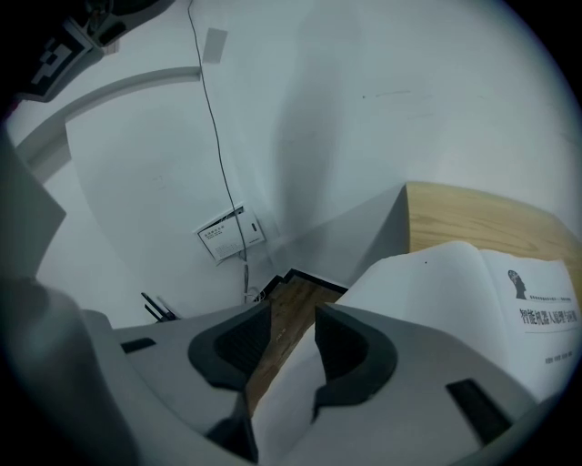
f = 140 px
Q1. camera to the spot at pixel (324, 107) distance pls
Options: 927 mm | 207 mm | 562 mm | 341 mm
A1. 341 mm

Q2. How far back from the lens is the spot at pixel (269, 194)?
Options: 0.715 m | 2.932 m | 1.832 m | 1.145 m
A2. 0.715 m

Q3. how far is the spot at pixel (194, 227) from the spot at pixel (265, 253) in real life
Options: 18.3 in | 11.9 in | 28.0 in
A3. 18.3 in

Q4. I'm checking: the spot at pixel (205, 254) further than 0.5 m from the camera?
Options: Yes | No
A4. Yes

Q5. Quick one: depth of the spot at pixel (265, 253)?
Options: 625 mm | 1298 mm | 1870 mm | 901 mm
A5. 901 mm

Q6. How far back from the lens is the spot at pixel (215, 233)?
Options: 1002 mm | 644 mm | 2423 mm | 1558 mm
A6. 644 mm

